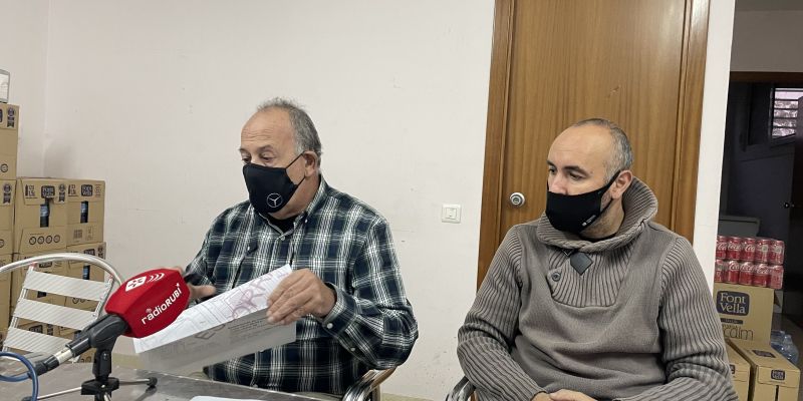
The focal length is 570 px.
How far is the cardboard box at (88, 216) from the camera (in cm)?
297.7
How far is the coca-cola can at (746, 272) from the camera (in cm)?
331.6
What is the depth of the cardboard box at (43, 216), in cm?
266.2
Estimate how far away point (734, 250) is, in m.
3.436
